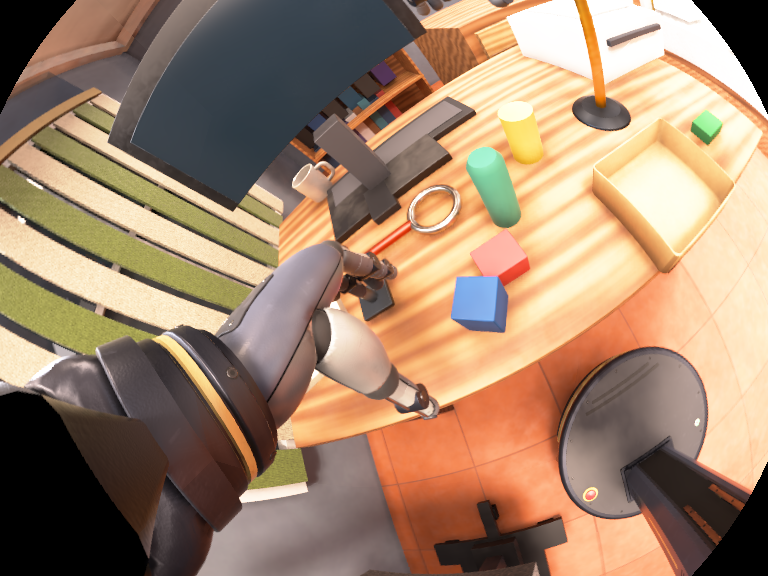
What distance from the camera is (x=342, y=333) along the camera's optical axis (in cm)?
9.8

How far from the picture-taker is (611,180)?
0.24m

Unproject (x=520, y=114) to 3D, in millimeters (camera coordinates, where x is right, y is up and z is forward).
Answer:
(195, 248, 267)

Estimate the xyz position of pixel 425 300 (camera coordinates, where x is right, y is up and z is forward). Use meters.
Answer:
(0.062, -0.019, 0.377)

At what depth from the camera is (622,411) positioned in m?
0.41

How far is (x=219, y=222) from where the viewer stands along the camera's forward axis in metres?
1.01

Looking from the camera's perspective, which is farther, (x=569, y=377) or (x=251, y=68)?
(x=569, y=377)

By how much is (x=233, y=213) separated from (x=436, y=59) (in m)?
1.23

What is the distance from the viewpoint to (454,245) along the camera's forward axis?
0.38 metres

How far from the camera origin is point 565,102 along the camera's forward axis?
31.4 centimetres

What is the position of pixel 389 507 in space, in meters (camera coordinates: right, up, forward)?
(0.027, -1.088, 0.928)

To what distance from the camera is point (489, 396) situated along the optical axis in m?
0.90

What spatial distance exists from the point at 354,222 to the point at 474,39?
27.88 inches

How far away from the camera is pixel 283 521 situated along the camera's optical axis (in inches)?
22.22

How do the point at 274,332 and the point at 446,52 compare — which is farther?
the point at 446,52

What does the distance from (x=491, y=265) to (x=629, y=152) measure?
0.958 ft

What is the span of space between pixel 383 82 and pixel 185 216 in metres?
1.53

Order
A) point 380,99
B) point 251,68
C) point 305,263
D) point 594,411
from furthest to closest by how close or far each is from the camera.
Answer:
point 380,99
point 594,411
point 251,68
point 305,263

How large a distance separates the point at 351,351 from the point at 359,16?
1.547ft

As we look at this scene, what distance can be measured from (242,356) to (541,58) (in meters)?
0.81

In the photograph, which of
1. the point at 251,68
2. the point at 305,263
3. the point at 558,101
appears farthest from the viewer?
the point at 558,101

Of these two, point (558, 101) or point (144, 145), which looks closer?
point (144, 145)

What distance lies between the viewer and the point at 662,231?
17.9 cm
